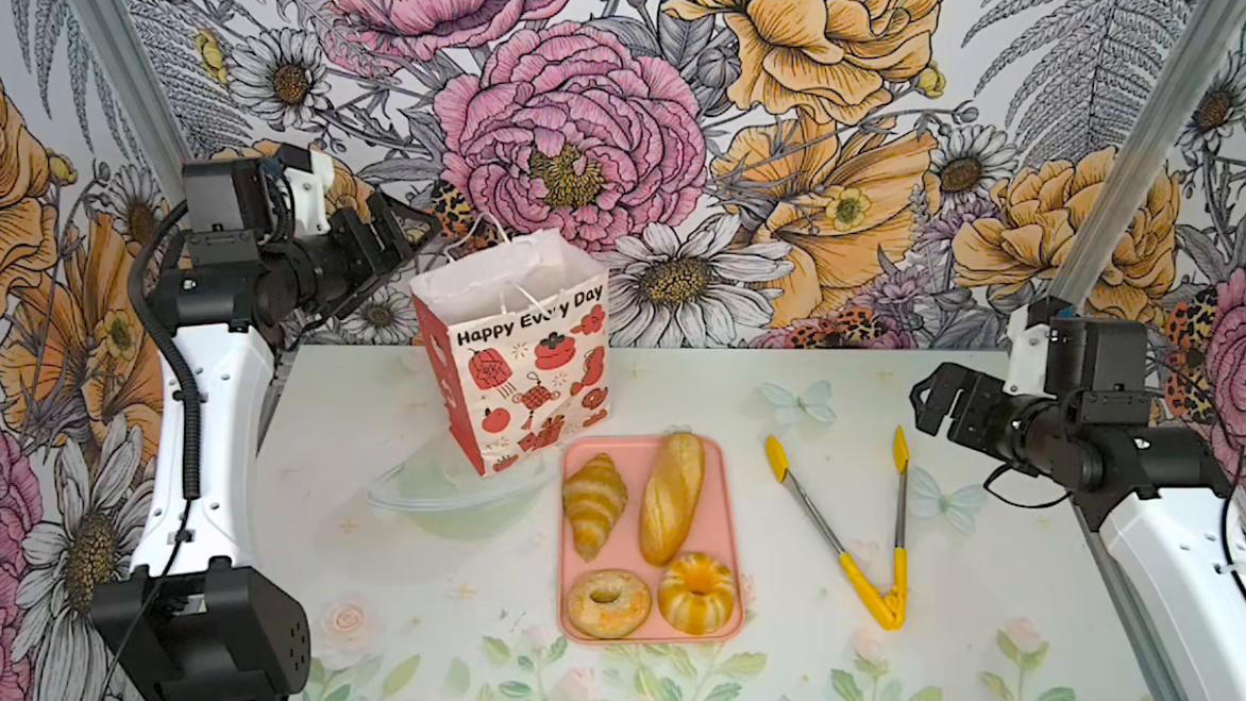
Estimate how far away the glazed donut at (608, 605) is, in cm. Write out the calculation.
Real span ≈ 9.7 cm
Opposite edges: (566, 605), (650, 605)
Span in the image = 650 - 566 = 84 px
Focal length ≈ 810 px
Depth = focal length × real span / span in the image = 810 × 9.7 / 84 = 93.5 cm
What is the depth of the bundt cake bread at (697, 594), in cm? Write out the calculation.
Real span ≈ 10.0 cm
Opposite edges: (697, 551), (697, 638)
Span in the image = 638 - 551 = 87 px
Depth = focal length × real span / span in the image = 810 × 10.0 / 87 = 93.1 cm
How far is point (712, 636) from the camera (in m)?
0.945
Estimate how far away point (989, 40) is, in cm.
91.3
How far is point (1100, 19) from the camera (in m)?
0.902
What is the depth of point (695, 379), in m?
1.242
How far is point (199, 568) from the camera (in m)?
0.487
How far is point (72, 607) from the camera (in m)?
0.832
